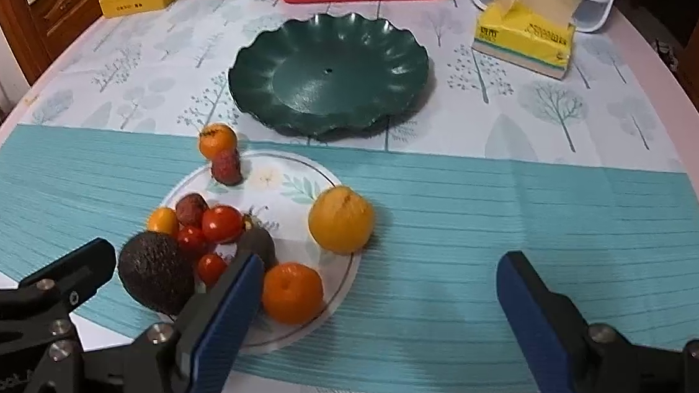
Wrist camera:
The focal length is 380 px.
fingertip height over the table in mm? 161
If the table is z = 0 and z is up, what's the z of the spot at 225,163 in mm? 25
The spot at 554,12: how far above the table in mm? 75
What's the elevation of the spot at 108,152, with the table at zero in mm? 0
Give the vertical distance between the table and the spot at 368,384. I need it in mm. 0
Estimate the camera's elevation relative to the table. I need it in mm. 282
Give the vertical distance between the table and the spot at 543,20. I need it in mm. 62
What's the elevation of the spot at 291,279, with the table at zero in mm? 36
